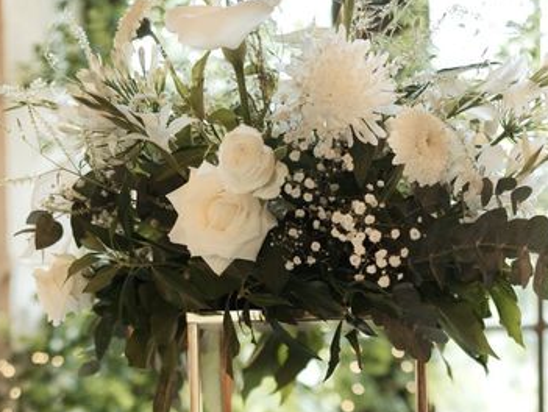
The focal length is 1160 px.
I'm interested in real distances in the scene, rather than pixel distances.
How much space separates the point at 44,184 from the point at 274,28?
1.23 ft

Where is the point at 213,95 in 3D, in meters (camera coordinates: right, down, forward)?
(-0.09, -0.16, 1.67)

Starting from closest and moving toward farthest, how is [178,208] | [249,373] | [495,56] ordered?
[178,208]
[249,373]
[495,56]

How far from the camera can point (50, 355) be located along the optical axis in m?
2.39

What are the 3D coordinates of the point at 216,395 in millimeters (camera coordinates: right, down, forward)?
(-87, 284, 1732)

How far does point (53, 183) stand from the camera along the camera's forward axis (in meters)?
1.58

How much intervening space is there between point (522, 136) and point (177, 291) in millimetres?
492

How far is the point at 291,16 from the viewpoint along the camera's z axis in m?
2.42

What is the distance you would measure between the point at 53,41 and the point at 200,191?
3.83 feet

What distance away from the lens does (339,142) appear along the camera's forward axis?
1.46 metres

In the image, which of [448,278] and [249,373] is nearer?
[448,278]

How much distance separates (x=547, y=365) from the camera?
8.54 ft

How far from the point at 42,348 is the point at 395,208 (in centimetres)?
114

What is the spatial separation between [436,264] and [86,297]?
19.0 inches

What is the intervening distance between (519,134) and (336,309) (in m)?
0.34

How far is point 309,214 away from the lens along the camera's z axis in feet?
4.81

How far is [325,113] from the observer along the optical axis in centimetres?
140

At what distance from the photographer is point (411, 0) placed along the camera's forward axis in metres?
1.51

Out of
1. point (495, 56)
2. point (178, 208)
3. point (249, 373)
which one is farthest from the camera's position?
point (495, 56)

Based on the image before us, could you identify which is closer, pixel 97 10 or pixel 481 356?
pixel 481 356

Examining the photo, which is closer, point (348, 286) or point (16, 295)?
point (348, 286)

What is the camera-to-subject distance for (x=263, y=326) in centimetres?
162

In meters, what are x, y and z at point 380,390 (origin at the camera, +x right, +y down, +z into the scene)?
(0.23, 0.41, 2.56)
